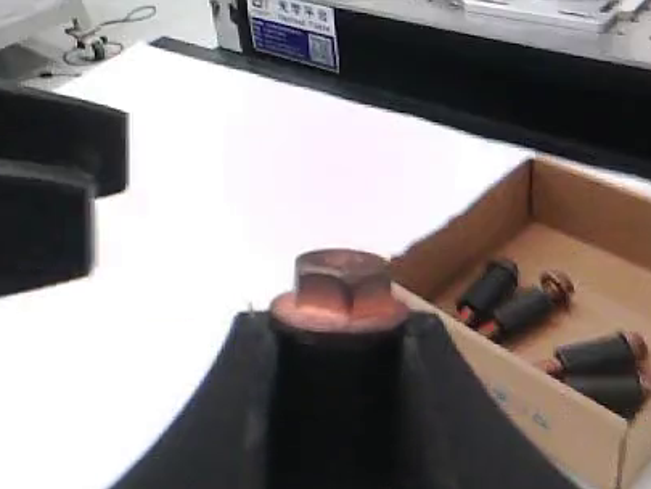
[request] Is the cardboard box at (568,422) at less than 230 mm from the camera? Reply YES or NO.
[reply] NO
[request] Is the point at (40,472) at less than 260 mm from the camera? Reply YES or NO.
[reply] NO
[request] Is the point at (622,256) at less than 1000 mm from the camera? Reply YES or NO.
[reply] YES
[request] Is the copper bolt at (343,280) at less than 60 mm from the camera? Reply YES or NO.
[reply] NO
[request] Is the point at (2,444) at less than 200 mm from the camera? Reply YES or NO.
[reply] NO
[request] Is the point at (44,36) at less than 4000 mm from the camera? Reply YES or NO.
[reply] YES
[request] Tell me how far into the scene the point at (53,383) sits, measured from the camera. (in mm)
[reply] The camera is 457 mm from the point at (53,383).
